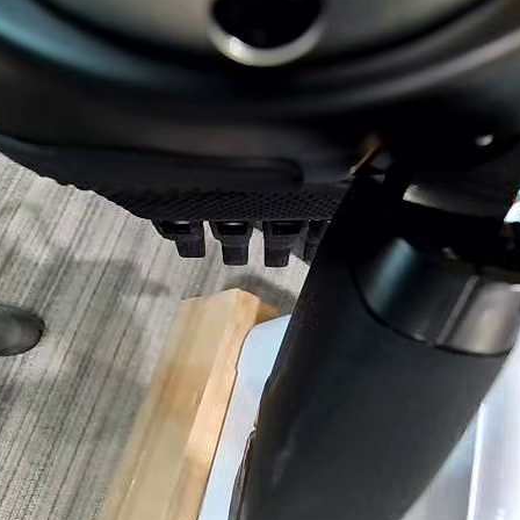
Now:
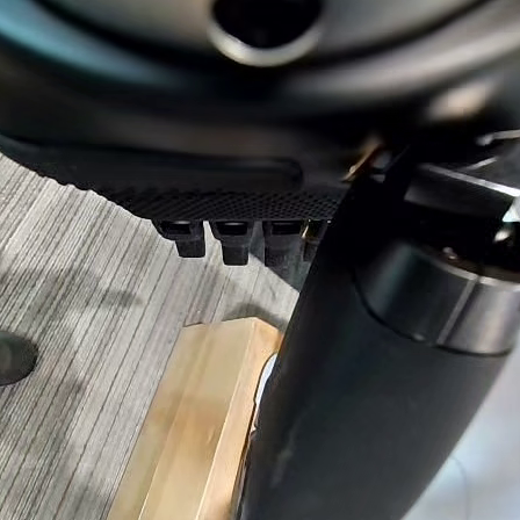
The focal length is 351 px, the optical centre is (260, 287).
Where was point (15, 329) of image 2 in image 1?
[22, 304]
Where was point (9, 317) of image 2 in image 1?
[16, 293]
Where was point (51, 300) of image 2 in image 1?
[54, 276]
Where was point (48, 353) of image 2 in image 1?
[53, 325]
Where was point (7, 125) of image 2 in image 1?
on the gripper
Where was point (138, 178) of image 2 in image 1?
on the gripper
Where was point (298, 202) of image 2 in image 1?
on the gripper
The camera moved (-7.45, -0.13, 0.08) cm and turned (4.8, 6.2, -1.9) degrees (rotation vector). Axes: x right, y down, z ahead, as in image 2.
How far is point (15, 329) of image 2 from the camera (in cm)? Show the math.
In image 1: (22, 304)
Lens distortion: small
Without the rotation = (22, 304) rotated by (-4.8, -6.2, 1.9) degrees = (-41, 327)
Disparity in x = -41 - 15 = -56 px
Pixels from centre = -41 - 260 = -301 px
Depth = (focal length * move right - pixels from centre * move ahead) / disparity = (351 * (-7.45) - (-301) * 0.08) / (-56) = (-2614.95 - (-24.08)) / (-56) = -2590.87 / (-56) = 46.3 cm
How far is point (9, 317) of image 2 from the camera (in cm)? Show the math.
In image 1: (16, 293)
Lens distortion: small
Without the rotation = (16, 293) rotated by (-4.8, -6.2, 1.9) degrees = (-47, 315)
Disparity in x = -47 - 9 = -56 px
Pixels from centre = -47 - 260 = -307 px
Depth = (focal length * move right - pixels from centre * move ahead) / disparity = (351 * (-7.45) - (-307) * 0.08) / (-56) = (-2614.95 - (-24.56)) / (-56) = -2590.39 / (-56) = 46.3 cm
